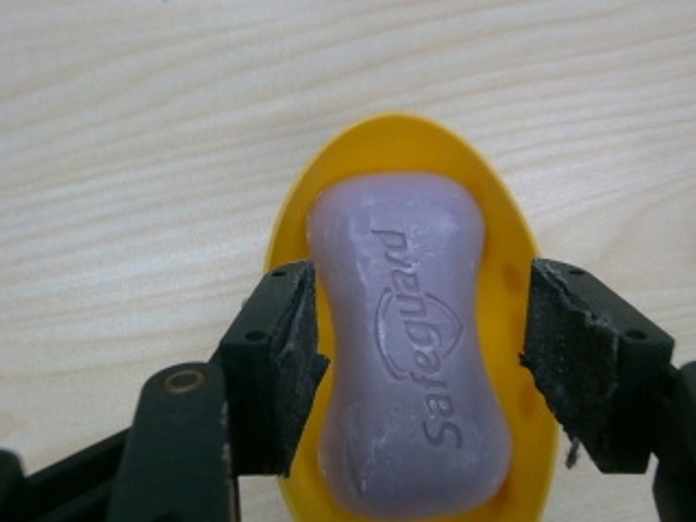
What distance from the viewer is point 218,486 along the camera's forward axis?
2.01 inches

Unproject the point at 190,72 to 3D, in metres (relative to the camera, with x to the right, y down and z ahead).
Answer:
(-0.061, -0.073, 0.188)

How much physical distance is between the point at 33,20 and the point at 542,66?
0.662 ft

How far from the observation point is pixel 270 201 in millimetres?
180

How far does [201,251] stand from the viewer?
176 millimetres

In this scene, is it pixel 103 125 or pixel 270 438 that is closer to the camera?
pixel 270 438

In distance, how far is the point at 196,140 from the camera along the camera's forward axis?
0.601ft

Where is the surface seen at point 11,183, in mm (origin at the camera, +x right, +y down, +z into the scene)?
(-121, -28, 179)

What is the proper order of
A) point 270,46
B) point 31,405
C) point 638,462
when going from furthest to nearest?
point 270,46 → point 31,405 → point 638,462

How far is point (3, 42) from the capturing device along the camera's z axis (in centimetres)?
18.8

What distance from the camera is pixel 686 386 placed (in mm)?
61

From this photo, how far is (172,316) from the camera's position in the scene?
17.2 centimetres

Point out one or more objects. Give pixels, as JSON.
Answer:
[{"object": "yellow dish", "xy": [409, 153]}, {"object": "soap bar", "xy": [409, 349]}]

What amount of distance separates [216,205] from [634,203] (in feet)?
0.54

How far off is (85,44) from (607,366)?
0.687 feet

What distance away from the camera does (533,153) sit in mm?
185

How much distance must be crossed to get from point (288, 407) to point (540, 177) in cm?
14.8

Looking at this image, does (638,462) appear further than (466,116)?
No
